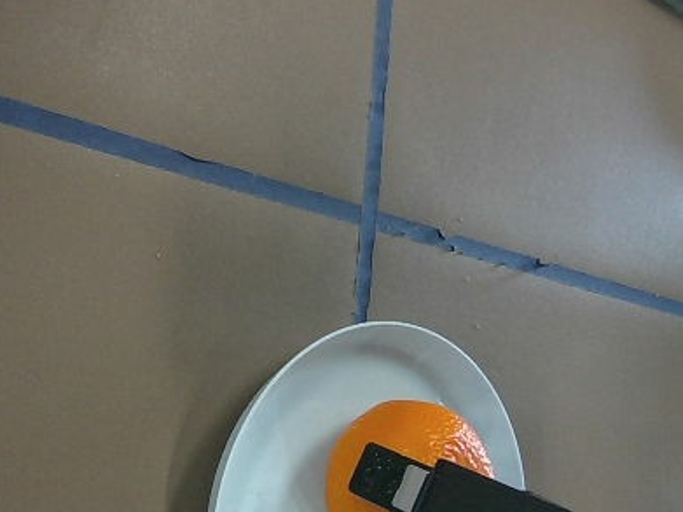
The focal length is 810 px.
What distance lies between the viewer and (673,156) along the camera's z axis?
58.6 centimetres

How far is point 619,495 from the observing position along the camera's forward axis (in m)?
0.510

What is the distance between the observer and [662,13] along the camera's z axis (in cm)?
59.5

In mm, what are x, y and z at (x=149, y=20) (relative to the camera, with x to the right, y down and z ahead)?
(-80, -98, 340)

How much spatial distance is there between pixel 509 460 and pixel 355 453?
0.380 feet

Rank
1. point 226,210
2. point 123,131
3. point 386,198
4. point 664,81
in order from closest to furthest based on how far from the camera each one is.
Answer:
point 123,131 → point 226,210 → point 386,198 → point 664,81

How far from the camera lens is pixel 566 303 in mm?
495

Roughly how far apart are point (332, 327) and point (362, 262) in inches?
1.46

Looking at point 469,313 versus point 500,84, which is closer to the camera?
point 469,313

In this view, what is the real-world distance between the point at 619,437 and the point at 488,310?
0.461 ft

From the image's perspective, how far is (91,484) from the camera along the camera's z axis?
0.299m

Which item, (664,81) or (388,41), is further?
(664,81)

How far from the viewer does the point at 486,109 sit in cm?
46.7

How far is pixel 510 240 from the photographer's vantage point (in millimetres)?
470

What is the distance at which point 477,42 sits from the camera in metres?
0.469

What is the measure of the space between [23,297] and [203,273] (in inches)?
3.05

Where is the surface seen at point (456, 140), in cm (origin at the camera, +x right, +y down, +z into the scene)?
(6.1, -6.1, 45.0)

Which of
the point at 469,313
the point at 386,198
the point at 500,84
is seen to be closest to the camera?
the point at 386,198

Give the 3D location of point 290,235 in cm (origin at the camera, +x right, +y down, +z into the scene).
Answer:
(-2.3, -1.0, 37.3)

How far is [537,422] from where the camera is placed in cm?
46.9

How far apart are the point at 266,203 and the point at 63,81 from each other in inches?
3.99

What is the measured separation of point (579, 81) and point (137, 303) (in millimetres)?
330

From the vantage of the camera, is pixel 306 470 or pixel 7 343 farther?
pixel 306 470
